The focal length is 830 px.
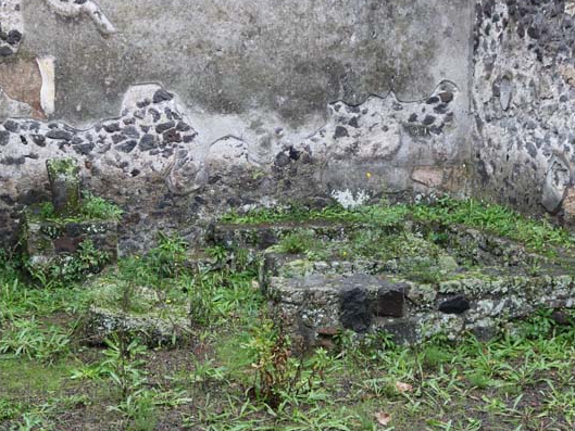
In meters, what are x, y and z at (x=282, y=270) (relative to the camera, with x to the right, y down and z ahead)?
(-0.04, 0.35, 5.26)

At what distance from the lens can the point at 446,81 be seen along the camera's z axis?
7390mm

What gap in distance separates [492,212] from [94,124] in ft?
10.8

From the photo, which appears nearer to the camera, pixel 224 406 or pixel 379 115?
pixel 224 406

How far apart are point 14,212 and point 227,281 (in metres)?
1.79

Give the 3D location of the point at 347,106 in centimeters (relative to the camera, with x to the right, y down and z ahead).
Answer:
(51, -93, 714)

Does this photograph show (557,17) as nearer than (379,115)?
Yes

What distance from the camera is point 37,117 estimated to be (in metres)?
6.26

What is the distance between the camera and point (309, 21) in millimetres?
6920

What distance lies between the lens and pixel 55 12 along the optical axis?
20.3ft

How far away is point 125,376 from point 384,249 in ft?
7.67

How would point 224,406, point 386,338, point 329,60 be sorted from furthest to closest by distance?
point 329,60
point 386,338
point 224,406

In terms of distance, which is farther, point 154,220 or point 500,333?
point 154,220

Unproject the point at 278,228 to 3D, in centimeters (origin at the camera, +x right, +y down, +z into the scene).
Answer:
(-7, 10, 653)

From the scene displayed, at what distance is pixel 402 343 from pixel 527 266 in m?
1.10

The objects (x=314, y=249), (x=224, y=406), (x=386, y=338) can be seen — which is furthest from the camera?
(x=314, y=249)

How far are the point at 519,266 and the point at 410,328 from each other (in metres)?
1.12

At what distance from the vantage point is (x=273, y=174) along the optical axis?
7.01 m

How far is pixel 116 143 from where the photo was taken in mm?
6499

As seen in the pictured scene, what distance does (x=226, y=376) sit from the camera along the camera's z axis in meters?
4.40

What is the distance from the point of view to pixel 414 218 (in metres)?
6.95

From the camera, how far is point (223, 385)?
14.0ft

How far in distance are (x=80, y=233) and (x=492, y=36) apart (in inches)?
148
